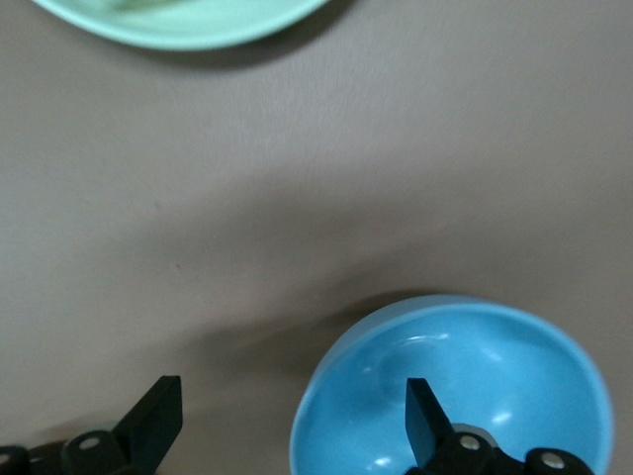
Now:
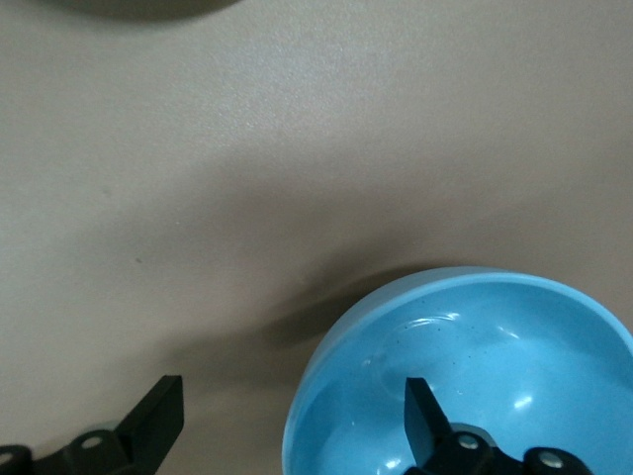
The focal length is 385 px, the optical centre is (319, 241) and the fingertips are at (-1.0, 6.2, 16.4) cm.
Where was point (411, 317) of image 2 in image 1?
[409, 334]
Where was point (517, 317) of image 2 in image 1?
[501, 343]
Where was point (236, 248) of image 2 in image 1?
[263, 261]
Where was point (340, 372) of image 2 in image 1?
[343, 379]
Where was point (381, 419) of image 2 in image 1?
[377, 421]
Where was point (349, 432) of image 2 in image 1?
[348, 433]
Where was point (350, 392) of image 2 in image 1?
[351, 396]
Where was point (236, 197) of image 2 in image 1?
[267, 217]
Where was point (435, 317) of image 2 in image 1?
[429, 336]
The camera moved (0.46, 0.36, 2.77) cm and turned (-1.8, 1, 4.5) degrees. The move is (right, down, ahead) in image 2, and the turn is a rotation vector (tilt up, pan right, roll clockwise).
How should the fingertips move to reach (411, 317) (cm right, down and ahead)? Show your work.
Match in image 1: (409, 334)
Lens distortion: small
Without the rotation = (409, 334) rotated by (1.8, -1, -4.5) degrees = (408, 314)
Disparity in x = 408 - 411 = -3 px, too small to triangulate
Depth by eye ≈ 16.4 cm
Right of the camera = (x - centre x) · depth / focal length = (411 - 319) · 16.4 / 385 = 3.9 cm
Down from the camera = (y - centre y) · depth / focal length = (317 - 241) · 16.4 / 385 = 3.2 cm
From the fingertips = (right, down, depth) - fingertips = (3.9, 3.2, 16.4) - (-1.0, 6.2, 16.4) = (4.9, -3.0, 0.0) cm
Would closing now pinch that exact spot? no
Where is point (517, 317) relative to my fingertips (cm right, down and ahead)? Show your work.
Match in image 1: (501, 343)
Lens distortion: small
Without the rotation = (501, 343) rotated by (1.8, -1, -4.5) degrees = (498, 315)
Disparity in x = 498 - 517 = -19 px
Pixels from centre = 498 - 319 = 179 px
Depth = (focal length · move right - pixels from centre · move ahead) / disparity = (385 · 0.46 - 179 · 2.77) / (-19) = (177.1 - 495.83) / (-19) = -318.73 / (-19) = 16.8 cm
Right of the camera = (x - centre x) · depth / focal length = (517 - 319) · 16.8 / 385 = 8.6 cm
Down from the camera = (y - centre y) · depth / focal length = (317 - 241) · 16.8 / 385 = 3.3 cm
From the fingertips = (right, down, depth) - fingertips = (8.6, 3.3, 16.8) - (-1.0, 6.2, 16.4) = (9.6, -2.9, 0.4) cm
Would closing now pinch that exact spot? no
